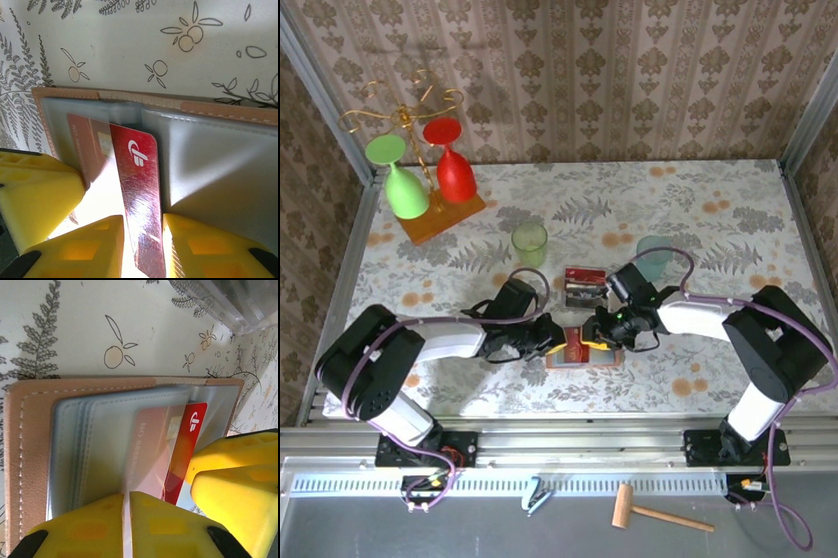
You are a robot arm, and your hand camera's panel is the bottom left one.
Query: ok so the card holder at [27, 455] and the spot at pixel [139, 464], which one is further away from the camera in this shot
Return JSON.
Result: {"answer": "spot at pixel [139, 464]"}
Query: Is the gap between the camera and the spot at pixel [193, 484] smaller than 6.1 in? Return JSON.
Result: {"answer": true}
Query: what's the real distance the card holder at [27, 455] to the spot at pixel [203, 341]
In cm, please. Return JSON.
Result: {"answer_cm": 10.0}
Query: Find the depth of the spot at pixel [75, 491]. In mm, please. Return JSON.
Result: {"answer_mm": 76}
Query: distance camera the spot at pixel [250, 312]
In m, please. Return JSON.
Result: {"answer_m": 0.120}
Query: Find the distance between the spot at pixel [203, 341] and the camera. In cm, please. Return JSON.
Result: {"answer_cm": 12.0}
